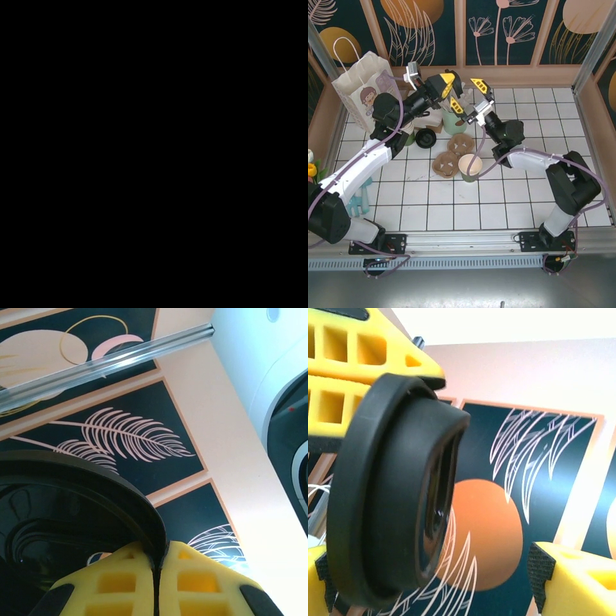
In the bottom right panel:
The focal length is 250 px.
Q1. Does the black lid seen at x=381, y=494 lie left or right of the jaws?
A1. left

